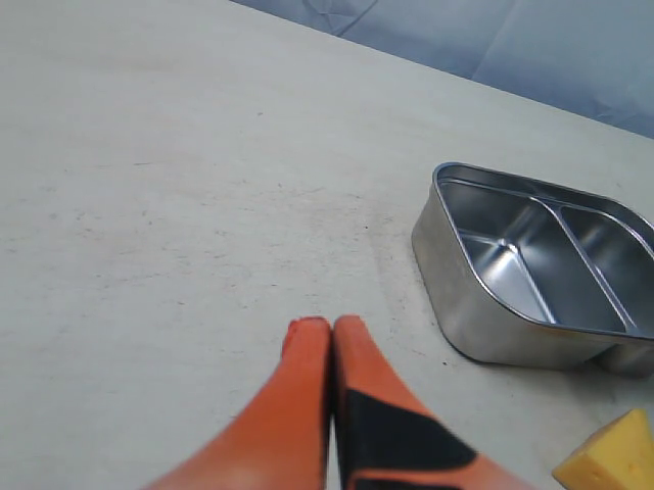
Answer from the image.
Prompt: Would the test x < width / 2 evaluate to true for the cheese?
Response: no

Prompt: Which half, top or bottom, does the cheese occupy after the frame is given a three-quarter turn anticlockwise?
Response: bottom

